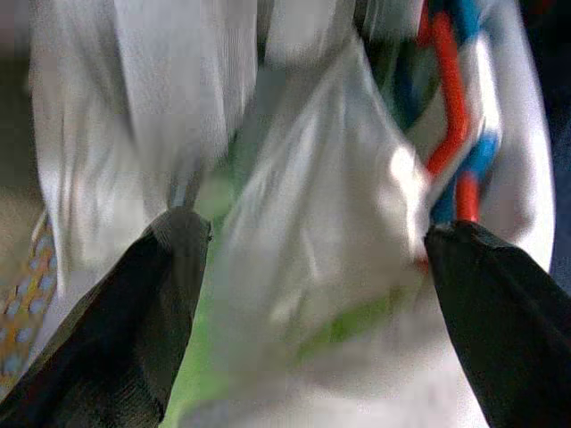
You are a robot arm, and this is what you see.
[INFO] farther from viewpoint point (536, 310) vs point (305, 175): point (305, 175)
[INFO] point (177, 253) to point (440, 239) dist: 7 centimeters
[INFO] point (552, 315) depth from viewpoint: 6 centimeters
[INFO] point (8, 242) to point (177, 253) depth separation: 53 centimeters
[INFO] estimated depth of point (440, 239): 9 centimeters
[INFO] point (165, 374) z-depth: 7 centimeters
